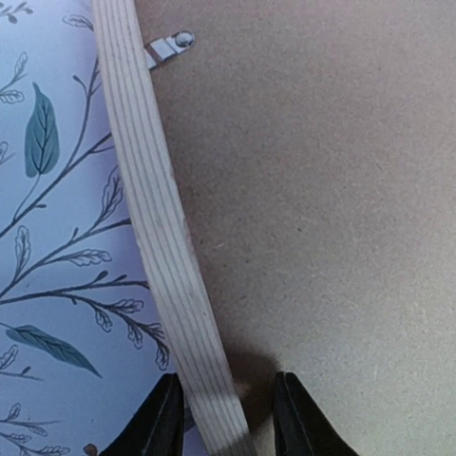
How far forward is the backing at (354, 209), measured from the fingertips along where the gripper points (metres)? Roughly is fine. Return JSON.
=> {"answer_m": 0.03}
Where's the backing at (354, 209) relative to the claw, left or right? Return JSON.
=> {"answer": "right"}
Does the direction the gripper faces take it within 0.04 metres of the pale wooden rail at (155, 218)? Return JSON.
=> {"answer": false}
